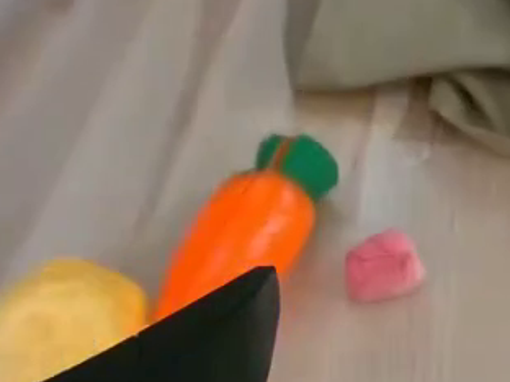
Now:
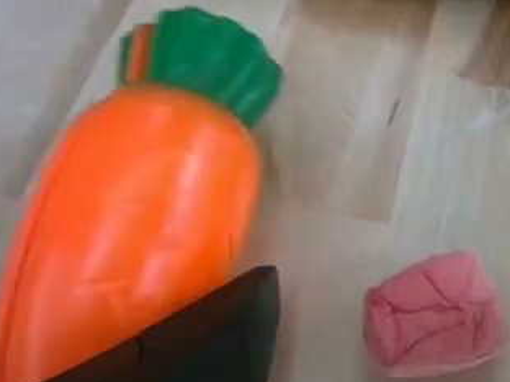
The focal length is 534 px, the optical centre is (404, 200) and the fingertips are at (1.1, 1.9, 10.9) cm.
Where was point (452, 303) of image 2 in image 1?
[390, 253]
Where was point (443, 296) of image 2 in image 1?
[385, 250]
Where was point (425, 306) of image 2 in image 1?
[377, 256]
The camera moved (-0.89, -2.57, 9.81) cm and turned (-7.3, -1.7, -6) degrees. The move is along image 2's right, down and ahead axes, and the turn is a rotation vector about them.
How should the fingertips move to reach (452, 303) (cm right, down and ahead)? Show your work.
Same point in image 1: (390, 253)
Lens distortion: small
Without the rotation = (390, 253) rotated by (7.3, 1.7, 6) degrees = (404, 184)
Disparity in y = 184 - 303 = -119 px
Pixels from centre = 184 - 200 = -16 px
Depth = (focal length · move down - pixels from centre · move ahead) / disparity = (534 · (-2.57) - (-16) · 9.81) / (-119) = (-1372.38 - (-156.96)) / (-119) = -1215.42 / (-119) = 10.2 cm
Right of the camera = (x - centre x) · depth / focal length = (452 - 404) · 10.2 / 534 = 0.9 cm
Down from the camera = (y - centre y) · depth / focal length = (303 - 200) · 10.2 / 534 = 2.0 cm
From the fingertips = (right, down, depth) - fingertips = (0.9, 2.0, 10.2) - (1.1, 1.9, 10.9) = (-0.2, 0.1, -0.7) cm
Between the fingers? yes
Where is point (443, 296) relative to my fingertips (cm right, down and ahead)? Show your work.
Same point in image 1: (385, 250)
Lens distortion: small
Without the rotation = (385, 250) rotated by (7.3, 1.7, 6) degrees = (399, 180)
Disparity in y = 180 - 296 = -116 px
Pixels from centre = 180 - 200 = -20 px
Depth = (focal length · move down - pixels from centre · move ahead) / disparity = (534 · (-2.57) - (-20) · 9.81) / (-116) = (-1372.38 - (-196.2)) / (-116) = -1176.18 / (-116) = 10.1 cm
Right of the camera = (x - centre x) · depth / focal length = (443 - 404) · 10.1 / 534 = 0.7 cm
Down from the camera = (y - centre y) · depth / focal length = (296 - 200) · 10.1 / 534 = 1.8 cm
From the fingertips = (right, down, depth) - fingertips = (0.7, 1.8, 10.1) - (1.1, 1.9, 10.9) = (-0.4, -0.1, -0.8) cm
Between the fingers? yes
